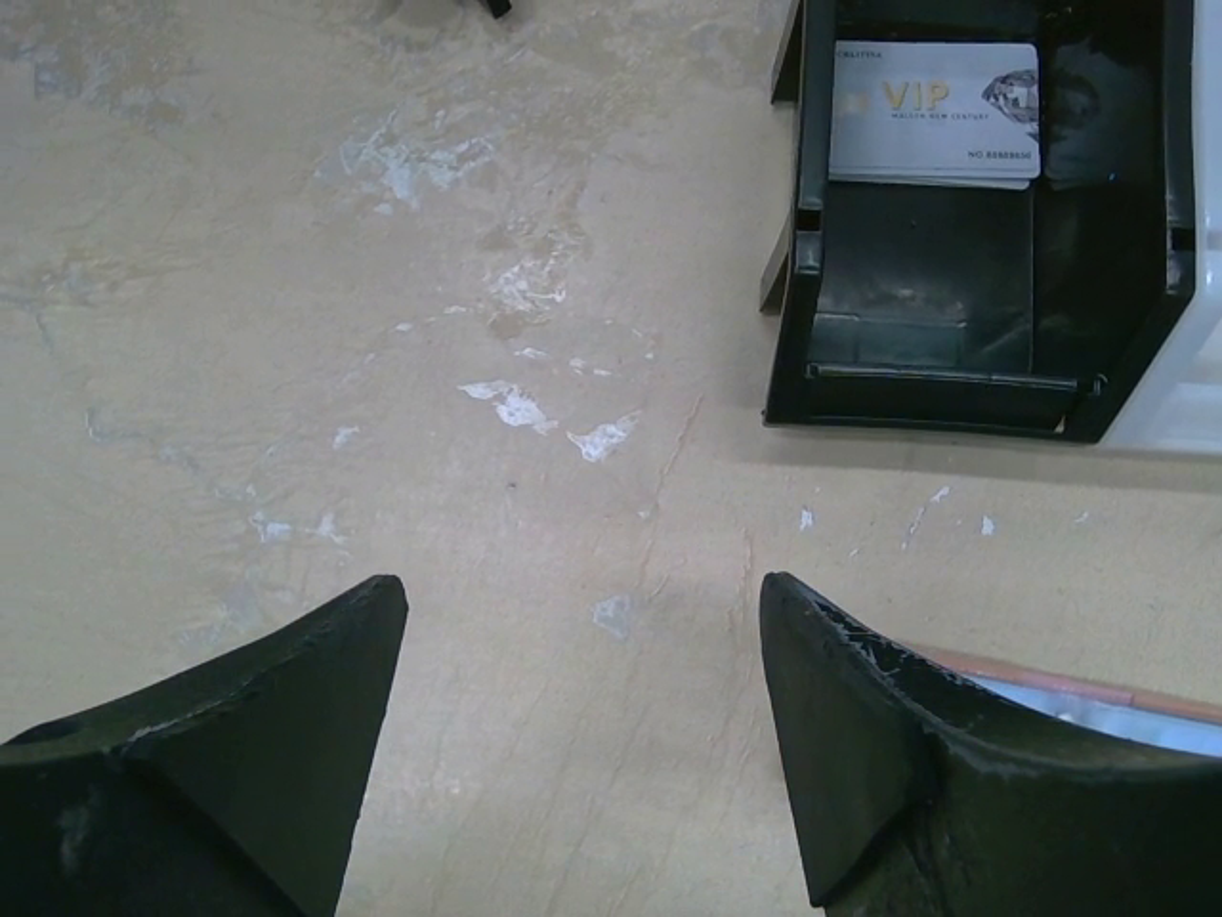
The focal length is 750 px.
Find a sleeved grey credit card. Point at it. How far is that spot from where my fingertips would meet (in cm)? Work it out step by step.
Where the fingertips would meet: pixel (579, 590), depth ≈ 14.8 cm
Sleeved grey credit card: pixel (923, 113), depth ≈ 29.9 cm
Ahead = object depth - fingertip depth = 29.9 - 14.8 = 15.1 cm
Right of the fingertips ≈ 13.1 cm
Down from the fingertips ≈ -16.8 cm
Distance = √(ahead² + right² + down²) = √(15.1² + 13.1² + (-16.8)²) = 26.1 cm
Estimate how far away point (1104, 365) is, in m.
0.248
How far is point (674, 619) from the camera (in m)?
0.294
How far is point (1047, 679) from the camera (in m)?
0.284
